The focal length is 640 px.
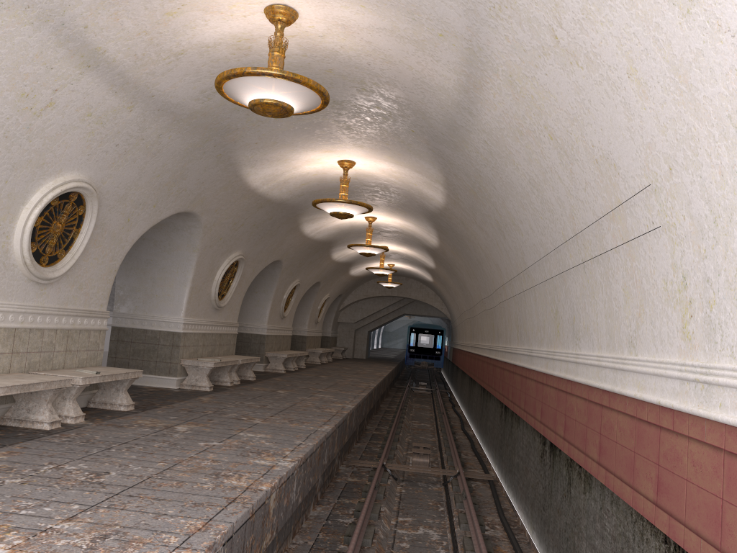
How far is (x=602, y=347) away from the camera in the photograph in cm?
489

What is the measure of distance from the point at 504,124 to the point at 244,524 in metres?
3.89

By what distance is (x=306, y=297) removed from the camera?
75.0 feet

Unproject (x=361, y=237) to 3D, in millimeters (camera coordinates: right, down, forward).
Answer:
(-195, -1117, 18184)

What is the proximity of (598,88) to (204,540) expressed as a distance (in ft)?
11.3

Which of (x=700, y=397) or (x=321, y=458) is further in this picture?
(x=321, y=458)

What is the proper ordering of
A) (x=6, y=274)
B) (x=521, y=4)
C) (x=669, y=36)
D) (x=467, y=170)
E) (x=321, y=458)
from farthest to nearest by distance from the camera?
(x=467, y=170), (x=321, y=458), (x=6, y=274), (x=521, y=4), (x=669, y=36)

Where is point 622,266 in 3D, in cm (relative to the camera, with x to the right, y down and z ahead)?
(172, -7, 430)

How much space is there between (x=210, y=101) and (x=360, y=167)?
382 cm

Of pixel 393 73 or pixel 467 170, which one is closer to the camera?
pixel 393 73

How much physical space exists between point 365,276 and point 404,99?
20828 mm

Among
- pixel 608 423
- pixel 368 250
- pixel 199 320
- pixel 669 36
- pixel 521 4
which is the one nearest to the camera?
pixel 669 36

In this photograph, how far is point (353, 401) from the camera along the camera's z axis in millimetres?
11528

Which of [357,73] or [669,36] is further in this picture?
[357,73]

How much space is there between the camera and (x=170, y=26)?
18.7 feet

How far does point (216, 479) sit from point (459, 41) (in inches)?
154

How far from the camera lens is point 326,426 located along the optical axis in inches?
323

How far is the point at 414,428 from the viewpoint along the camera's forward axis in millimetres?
17000

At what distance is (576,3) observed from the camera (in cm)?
339

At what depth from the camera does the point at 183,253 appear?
11.0 metres

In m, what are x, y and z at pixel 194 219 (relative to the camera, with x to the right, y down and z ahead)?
(-2.79, -0.92, 10.23)

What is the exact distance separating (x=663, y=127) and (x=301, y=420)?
6.42 m

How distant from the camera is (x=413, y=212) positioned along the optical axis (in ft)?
43.7
